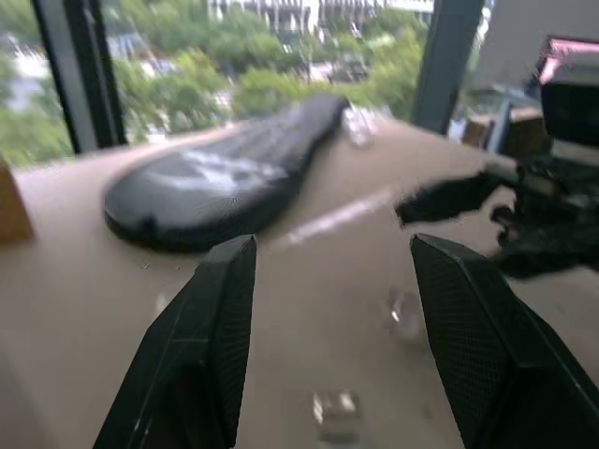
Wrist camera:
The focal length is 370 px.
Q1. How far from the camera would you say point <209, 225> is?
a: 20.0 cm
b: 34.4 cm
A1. b

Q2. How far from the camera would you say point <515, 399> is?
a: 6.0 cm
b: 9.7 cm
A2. a

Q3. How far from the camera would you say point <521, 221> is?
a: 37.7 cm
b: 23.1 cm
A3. b

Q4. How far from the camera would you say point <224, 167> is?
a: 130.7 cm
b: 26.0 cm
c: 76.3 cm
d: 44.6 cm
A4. d

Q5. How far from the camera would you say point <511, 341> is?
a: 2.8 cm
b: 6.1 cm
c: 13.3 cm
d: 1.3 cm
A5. b

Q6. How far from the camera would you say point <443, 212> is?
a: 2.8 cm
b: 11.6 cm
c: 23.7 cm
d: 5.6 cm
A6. c

